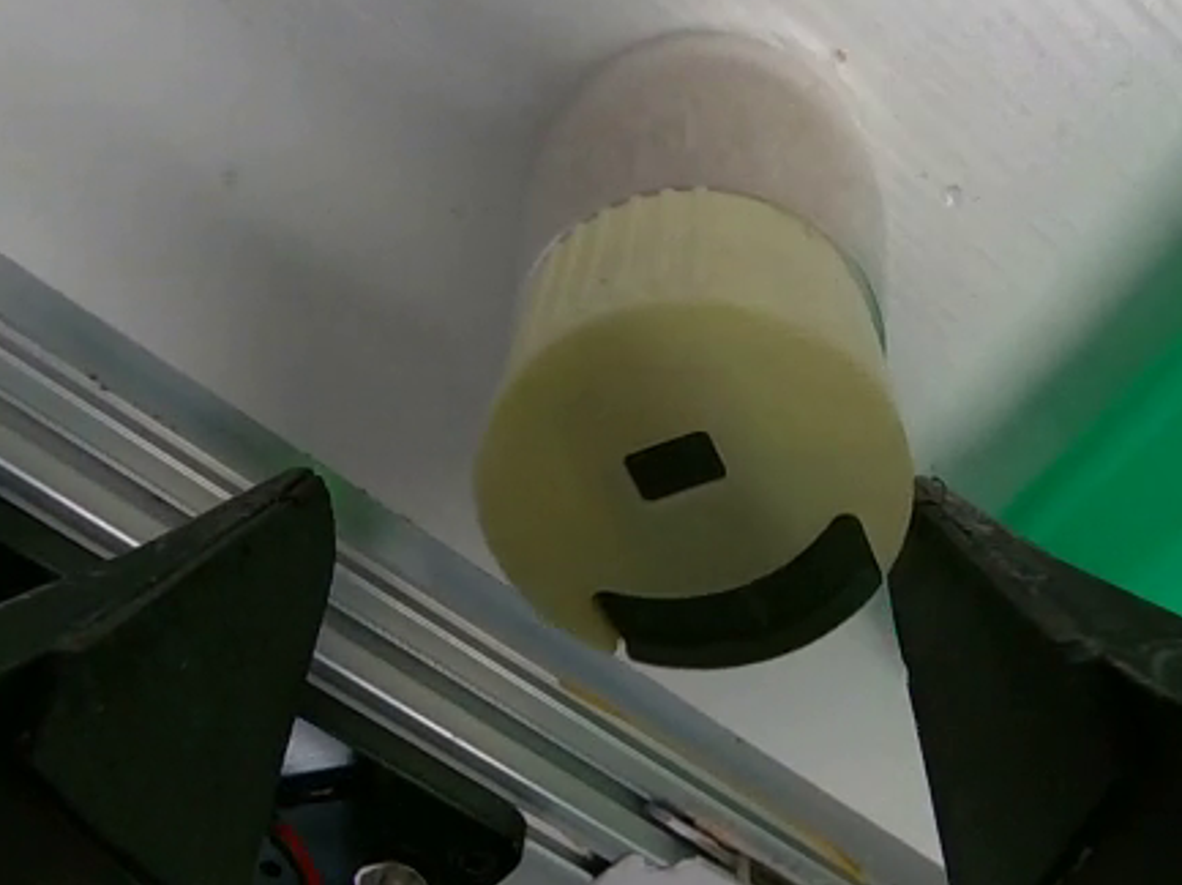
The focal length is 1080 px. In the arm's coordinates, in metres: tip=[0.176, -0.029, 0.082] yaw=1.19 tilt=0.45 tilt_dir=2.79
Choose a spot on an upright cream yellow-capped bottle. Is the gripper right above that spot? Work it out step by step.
Upright cream yellow-capped bottle: at (692, 449)
Spot straight below the gripper: (604, 496)
Offset right in the image ~ 0.011 m
Offset up in the image ~ 0.025 m
Image right, in the arm's axes = (cos(yaw), sin(yaw)) = (cos(1.19), sin(1.19)) = (0.372, 0.928)
Image up, in the arm's axes = (-sin(yaw), cos(yaw)) = (-0.928, 0.372)
Move = offset right * image right + offset up * image up = 0.011 * (0.372, 0.928) + 0.025 * (-0.928, 0.372) = (-0.019, 0.020) m
New position = tip + move = (0.176, -0.029) + (-0.019, 0.020) = (0.157, -0.009) m
Distance to move = sqrt((-0.019)**2 + 0.020**2) = 0.028 m
Lined up (within 0.02 m)? 0.028 >= 0.02, so no
